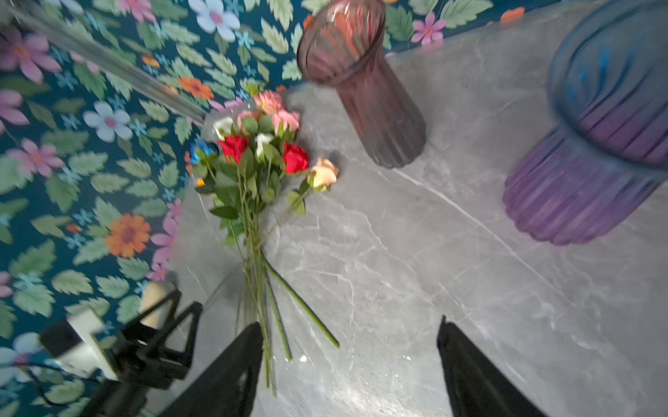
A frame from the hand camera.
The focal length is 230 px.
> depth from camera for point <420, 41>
435 mm
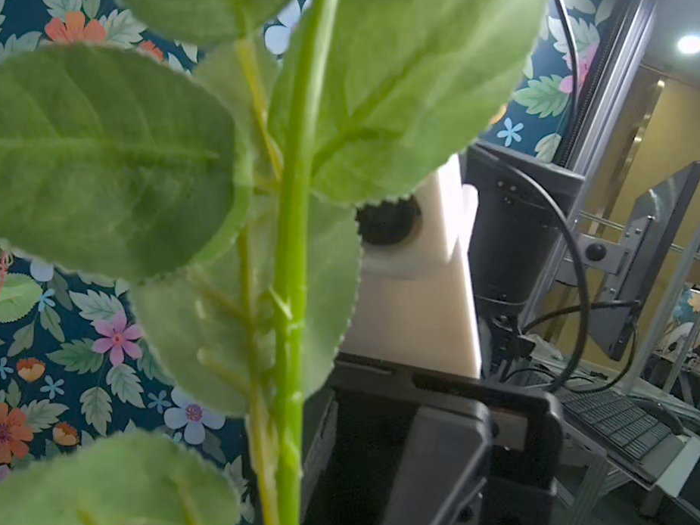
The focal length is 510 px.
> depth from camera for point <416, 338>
157 mm
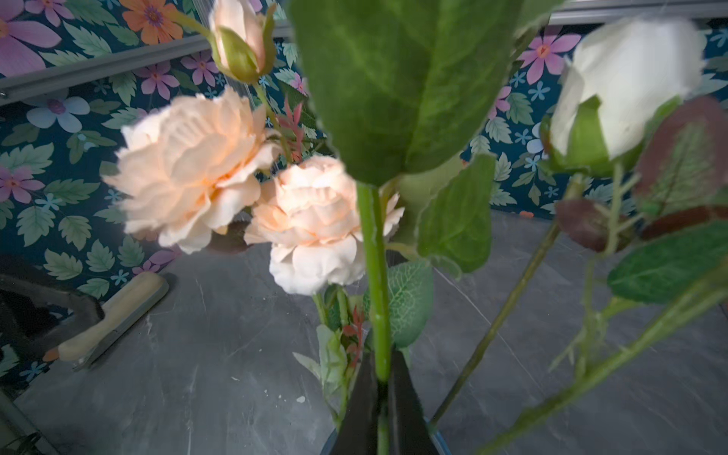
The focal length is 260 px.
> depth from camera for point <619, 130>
101 mm
